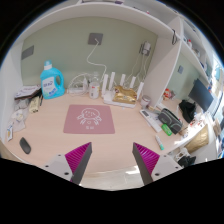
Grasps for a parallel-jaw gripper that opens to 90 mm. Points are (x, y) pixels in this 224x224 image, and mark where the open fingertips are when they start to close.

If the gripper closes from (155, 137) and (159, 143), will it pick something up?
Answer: No

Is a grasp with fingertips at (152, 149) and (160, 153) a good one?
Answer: No

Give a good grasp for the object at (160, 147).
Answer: [[157, 149], [165, 145]]

